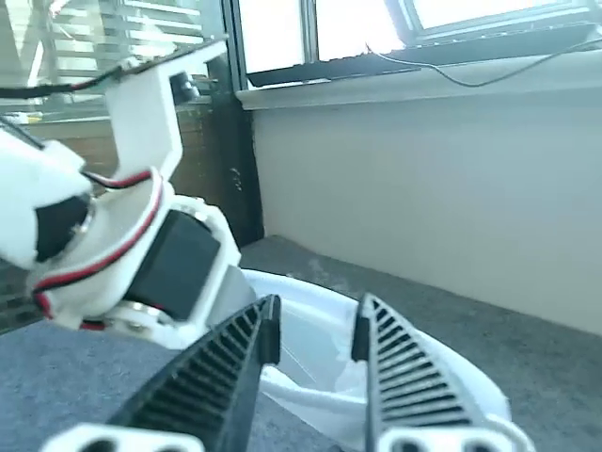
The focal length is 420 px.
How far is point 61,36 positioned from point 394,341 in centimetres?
70.5

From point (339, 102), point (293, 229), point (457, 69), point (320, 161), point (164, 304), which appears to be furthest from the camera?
point (293, 229)

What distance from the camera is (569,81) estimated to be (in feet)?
1.229

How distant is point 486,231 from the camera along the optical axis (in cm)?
49.7

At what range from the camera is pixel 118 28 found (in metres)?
0.658

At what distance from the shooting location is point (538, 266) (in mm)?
465

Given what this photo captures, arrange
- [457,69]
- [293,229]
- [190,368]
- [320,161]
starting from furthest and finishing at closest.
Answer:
[293,229] > [320,161] > [457,69] > [190,368]

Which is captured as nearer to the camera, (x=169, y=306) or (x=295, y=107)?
(x=169, y=306)

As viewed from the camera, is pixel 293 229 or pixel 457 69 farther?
pixel 293 229

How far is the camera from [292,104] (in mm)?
661

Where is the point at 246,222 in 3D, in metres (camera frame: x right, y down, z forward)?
(-0.128, -0.008, 0.823)

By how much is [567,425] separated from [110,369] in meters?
0.418

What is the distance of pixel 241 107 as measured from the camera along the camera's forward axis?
0.770m

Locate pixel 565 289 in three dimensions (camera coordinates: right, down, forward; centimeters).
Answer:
(26.8, 6.7, 45.1)

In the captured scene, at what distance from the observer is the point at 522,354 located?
0.403m

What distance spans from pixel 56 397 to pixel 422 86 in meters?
0.492

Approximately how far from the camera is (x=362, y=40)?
881 millimetres

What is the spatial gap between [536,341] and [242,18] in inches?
26.49

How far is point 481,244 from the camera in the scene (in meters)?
0.506

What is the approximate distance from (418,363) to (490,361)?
0.346 m

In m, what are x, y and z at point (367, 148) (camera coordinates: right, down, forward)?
(0.077, -0.110, 0.593)

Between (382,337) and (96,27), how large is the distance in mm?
712

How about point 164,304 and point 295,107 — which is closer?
point 164,304
